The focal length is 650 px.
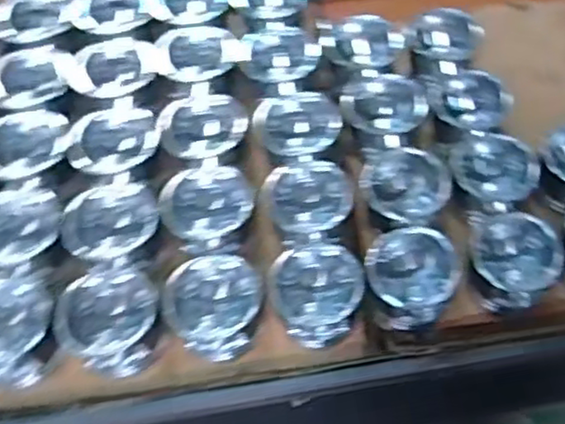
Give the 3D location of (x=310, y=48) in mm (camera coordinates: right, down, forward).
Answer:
(45, -252, 1002)

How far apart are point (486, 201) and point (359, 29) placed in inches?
14.15

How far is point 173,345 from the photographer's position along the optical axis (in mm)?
873

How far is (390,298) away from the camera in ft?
2.632

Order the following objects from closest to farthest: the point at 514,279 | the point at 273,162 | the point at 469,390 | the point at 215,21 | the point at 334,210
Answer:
the point at 514,279, the point at 334,210, the point at 273,162, the point at 215,21, the point at 469,390

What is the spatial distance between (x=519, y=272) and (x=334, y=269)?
24.2cm

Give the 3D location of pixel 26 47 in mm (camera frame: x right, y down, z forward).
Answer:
(-398, -258, 1081)

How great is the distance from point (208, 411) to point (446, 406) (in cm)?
75.2

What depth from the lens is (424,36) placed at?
1046 mm

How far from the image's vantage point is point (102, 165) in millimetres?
929

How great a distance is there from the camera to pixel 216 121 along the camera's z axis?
3.314ft

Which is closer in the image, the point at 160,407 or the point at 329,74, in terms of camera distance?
the point at 160,407

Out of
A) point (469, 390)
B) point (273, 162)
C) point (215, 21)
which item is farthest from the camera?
point (469, 390)

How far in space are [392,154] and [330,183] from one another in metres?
0.097

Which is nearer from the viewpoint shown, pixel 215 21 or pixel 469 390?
pixel 215 21

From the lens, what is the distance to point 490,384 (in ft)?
4.581

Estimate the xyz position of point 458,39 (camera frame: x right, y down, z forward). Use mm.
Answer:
(285, -281, 1026)

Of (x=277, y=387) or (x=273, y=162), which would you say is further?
(x=273, y=162)

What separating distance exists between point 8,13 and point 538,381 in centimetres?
124.5

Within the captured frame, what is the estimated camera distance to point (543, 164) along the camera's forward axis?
87.3 cm

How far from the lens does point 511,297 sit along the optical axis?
81.5 centimetres

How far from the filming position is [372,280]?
803 millimetres

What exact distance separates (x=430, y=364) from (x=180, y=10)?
27.39 inches
